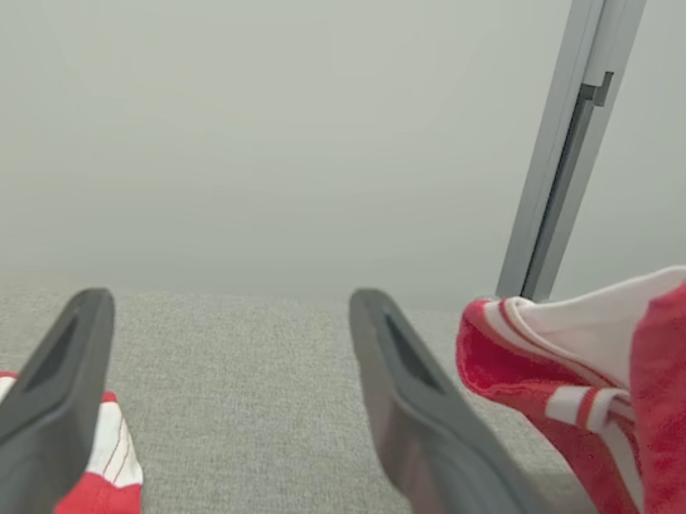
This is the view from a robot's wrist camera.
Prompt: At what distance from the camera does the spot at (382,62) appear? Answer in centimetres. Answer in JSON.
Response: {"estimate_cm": 63.9}

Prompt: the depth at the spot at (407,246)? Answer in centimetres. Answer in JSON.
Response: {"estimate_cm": 72.6}

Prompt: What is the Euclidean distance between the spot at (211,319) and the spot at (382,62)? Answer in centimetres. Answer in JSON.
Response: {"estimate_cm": 36.0}

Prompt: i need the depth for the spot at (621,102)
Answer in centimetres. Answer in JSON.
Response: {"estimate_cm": 67.1}

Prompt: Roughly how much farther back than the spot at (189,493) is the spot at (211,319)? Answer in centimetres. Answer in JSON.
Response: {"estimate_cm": 14.7}

